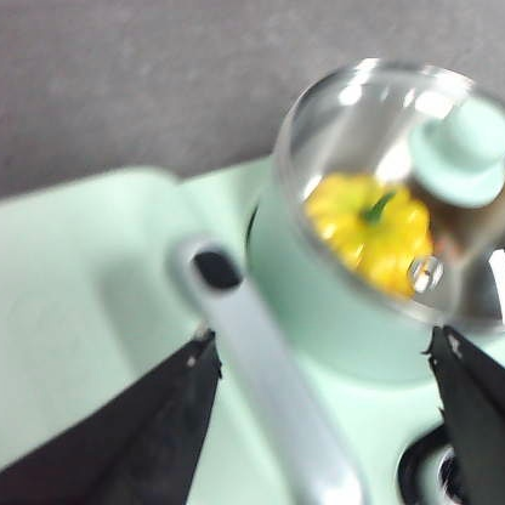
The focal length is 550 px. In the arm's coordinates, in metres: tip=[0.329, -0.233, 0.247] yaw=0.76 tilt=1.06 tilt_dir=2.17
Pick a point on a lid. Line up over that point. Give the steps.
Lid: pixel (500, 251)
Where the gripper would land: (242, 485)
Gap right in the image: about 0.135 m
Gap up in the image: about 0.127 m
Image right, in the arm's axes = (cos(yaw), sin(yaw)) = (cos(0.76), sin(0.76)) = (0.725, 0.689)
Image up, in the arm's axes = (-sin(yaw), cos(yaw)) = (-0.689, 0.725)
Move = gap right * image right + gap up * image up = 0.135 * (0.725, 0.689) + 0.127 * (-0.689, 0.725) = (0.010, 0.185) m
New position = tip + move = (0.329, -0.233) + (0.010, 0.185) = (0.339, -0.048) m
Length of the move = sqrt(0.010^2 + 0.185^2) = 0.185 m
Already lined up (within 0.02 m)? 0.185 >= 0.02, so no
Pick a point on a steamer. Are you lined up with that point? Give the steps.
Steamer: pixel (324, 345)
Where the gripper would land: (242, 485)
Gap right in the image: about 0.036 m
Gap up in the image: about 0.067 m
Image right, in the arm's axes = (cos(yaw), sin(yaw)) = (cos(0.76), sin(0.76)) = (0.725, 0.689)
Image up, in the arm's axes = (-sin(yaw), cos(yaw)) = (-0.689, 0.725)
Move = gap right * image right + gap up * image up = 0.036 * (0.725, 0.689) + 0.067 * (-0.689, 0.725) = (-0.020, 0.073) m
New position = tip + move = (0.329, -0.233) + (-0.020, 0.073) = (0.309, -0.160) m
Length of the move = sqrt((-0.020)^2 + 0.073^2) = 0.076 m
Lined up (within 0.02 m)? 0.076 >= 0.02, so no
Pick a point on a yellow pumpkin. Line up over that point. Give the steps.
Yellow pumpkin: pixel (369, 227)
Where the gripper would land: (242, 485)
Gap right in the image: about 0.053 m
Gap up in the image: about 0.122 m
Image right, in the arm's axes = (cos(yaw), sin(yaw)) = (cos(0.76), sin(0.76)) = (0.725, 0.689)
Image up, in the arm's axes = (-sin(yaw), cos(yaw)) = (-0.689, 0.725)
Move = gap right * image right + gap up * image up = 0.053 * (0.725, 0.689) + 0.122 * (-0.689, 0.725) = (-0.046, 0.125) m
New position = tip + move = (0.329, -0.233) + (-0.046, 0.125) = (0.283, -0.108) m
Length of the move = sqrt((-0.046)^2 + 0.125^2) = 0.133 m
Already lined up (within 0.02 m)? 0.133 >= 0.02, so no
